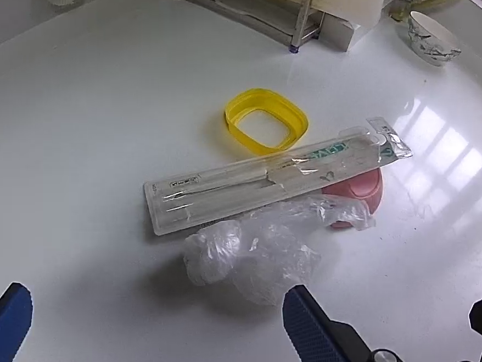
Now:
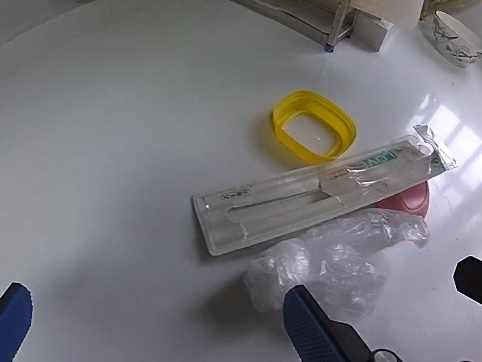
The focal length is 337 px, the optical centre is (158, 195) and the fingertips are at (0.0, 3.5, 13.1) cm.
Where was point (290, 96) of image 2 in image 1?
[244, 93]
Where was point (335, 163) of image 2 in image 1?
[284, 153]
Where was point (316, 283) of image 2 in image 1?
[246, 258]
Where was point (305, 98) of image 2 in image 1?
[260, 95]
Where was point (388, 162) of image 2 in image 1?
[339, 152]
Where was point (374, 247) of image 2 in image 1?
[309, 228]
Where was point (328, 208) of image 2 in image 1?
[269, 194]
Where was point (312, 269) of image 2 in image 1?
[242, 246]
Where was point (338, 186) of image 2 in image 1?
[284, 174]
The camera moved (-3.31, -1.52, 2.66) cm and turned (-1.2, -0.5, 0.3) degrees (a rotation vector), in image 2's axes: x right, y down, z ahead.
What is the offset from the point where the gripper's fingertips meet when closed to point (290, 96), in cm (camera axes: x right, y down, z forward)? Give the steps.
Match in image 1: (244, 93)
Lens distortion: too large to triangulate
Depth ≈ 27.5 cm
Right of the camera ≈ 11.8 cm
Down from the camera ≈ -8.8 cm
Offset = (right, down, depth) - fingertips = (11.8, -8.8, 27.5) - (0.0, 3.5, 13.1) = (11.8, -12.3, 14.4) cm
Between the fingers? no
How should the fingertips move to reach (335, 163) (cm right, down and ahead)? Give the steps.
Match in image 1: (284, 153)
Lens distortion: too large to triangulate
Depth ≈ 24.2 cm
Right of the camera ≈ 14.2 cm
Down from the camera ≈ -2.6 cm
Offset = (right, down, depth) - fingertips = (14.2, -2.6, 24.2) - (0.0, 3.5, 13.1) = (14.2, -6.1, 11.1) cm
Between the fingers? no
